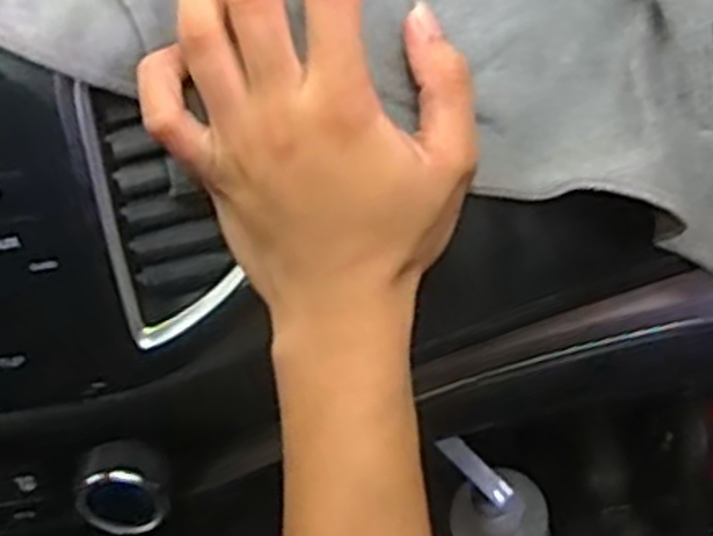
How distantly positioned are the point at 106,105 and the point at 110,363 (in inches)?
4.19

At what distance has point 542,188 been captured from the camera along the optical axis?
0.365 meters

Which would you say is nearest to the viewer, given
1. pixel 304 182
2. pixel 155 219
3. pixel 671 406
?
pixel 304 182

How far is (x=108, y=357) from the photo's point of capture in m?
0.401

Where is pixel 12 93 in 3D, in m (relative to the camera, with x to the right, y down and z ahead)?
(-0.121, -0.061, 0.353)

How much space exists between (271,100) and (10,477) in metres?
0.219

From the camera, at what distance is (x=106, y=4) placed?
0.345m

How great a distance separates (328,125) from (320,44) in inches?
1.05

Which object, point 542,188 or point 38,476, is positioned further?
point 38,476

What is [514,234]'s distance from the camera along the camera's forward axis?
38.0 centimetres

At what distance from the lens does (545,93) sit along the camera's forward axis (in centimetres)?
35.5

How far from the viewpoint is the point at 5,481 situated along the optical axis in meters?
0.433

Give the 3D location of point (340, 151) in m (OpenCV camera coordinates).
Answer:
(-0.005, -0.040, 0.331)

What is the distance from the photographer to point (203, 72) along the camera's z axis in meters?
0.335

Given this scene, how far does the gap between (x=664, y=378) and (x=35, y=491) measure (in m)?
0.540

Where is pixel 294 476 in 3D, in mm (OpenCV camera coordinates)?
(-22, 76, 348)

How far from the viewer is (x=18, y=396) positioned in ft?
1.349

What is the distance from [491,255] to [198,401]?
19.0 centimetres

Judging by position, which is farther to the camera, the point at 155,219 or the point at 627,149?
the point at 155,219

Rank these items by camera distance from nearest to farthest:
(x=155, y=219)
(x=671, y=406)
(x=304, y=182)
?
(x=304, y=182), (x=155, y=219), (x=671, y=406)

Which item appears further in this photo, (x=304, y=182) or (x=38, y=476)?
(x=38, y=476)

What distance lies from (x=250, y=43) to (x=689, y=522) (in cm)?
63.9

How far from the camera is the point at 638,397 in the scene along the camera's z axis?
2.608ft
